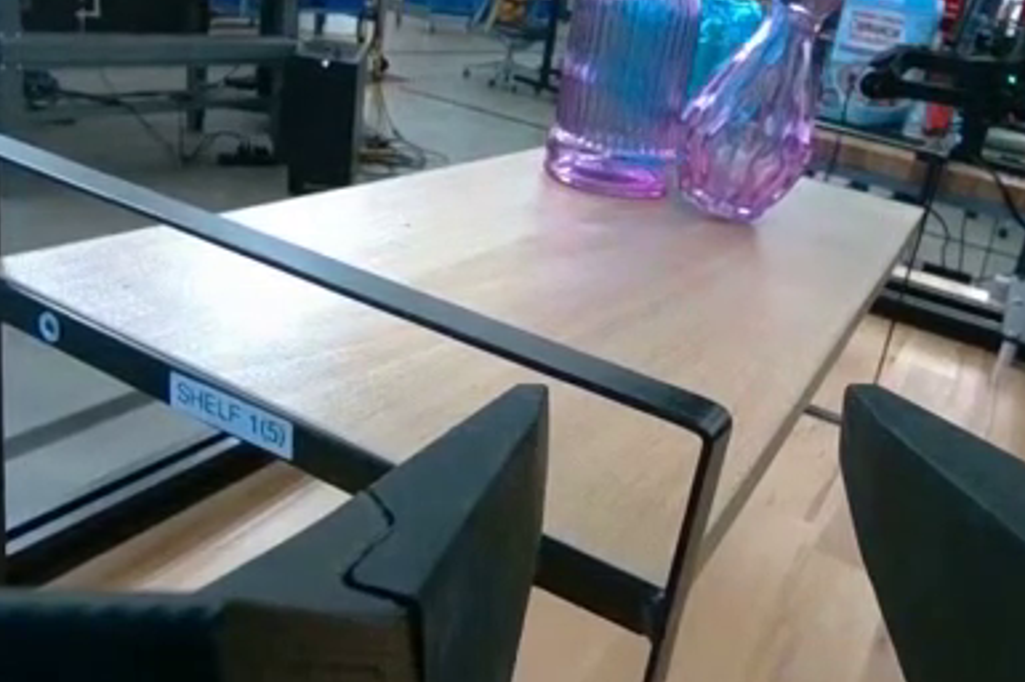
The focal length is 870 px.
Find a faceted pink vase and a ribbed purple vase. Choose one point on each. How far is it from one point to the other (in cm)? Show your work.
Faceted pink vase: at (754, 113), depth ≈ 36.9 cm
Ribbed purple vase: at (624, 54), depth ≈ 37.7 cm
Offset in the image plane ≈ 6.2 cm
Depth offset = 37.7 - 36.9 = 0.8 cm
Total distance = √(offset in the image plane² + depth offset²) = √(6.2² + 0.8²) = 6.3 cm
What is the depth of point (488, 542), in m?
0.075
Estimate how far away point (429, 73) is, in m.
5.500
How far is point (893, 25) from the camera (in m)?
1.930
